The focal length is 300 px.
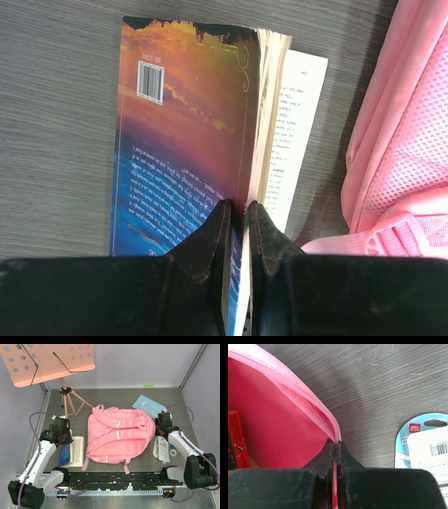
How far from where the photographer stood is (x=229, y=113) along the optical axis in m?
0.12

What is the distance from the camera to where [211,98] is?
0.13 meters

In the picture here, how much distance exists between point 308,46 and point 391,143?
98 millimetres

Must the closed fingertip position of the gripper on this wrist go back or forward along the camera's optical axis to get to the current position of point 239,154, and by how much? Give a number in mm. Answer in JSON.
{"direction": "back", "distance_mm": 27}

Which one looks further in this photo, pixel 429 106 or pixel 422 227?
pixel 422 227

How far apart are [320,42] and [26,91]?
0.23 meters

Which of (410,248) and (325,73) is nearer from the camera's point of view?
(410,248)

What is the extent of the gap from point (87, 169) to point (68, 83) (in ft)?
0.23

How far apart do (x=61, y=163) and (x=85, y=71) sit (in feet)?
0.27

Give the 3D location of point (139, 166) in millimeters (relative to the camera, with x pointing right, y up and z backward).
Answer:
(-49, 1, -180)

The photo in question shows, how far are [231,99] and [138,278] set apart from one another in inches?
3.70

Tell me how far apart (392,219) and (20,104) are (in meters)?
0.29

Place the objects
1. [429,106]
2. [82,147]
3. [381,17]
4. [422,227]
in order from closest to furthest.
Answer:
[429,106] → [422,227] → [381,17] → [82,147]

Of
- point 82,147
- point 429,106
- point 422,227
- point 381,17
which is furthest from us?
point 82,147

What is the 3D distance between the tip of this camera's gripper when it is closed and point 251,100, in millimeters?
58

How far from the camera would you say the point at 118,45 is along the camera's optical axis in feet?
0.76

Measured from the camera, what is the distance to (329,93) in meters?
0.25

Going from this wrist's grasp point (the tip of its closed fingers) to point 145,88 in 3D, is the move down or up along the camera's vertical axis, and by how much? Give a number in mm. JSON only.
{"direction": "up", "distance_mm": 62}

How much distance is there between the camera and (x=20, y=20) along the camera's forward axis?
0.741 feet

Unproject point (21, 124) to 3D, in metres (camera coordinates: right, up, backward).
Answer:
(-0.162, 0.035, -0.251)

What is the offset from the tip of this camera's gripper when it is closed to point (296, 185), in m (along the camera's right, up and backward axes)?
(0.060, 0.002, -0.125)

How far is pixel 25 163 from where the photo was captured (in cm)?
26.2

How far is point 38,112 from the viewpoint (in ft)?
0.81

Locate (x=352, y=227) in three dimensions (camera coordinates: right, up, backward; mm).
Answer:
(103, -47, -235)

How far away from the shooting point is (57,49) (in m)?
0.23

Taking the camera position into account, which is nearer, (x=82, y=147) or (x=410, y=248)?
(x=410, y=248)

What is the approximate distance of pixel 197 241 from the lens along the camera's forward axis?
0.09m
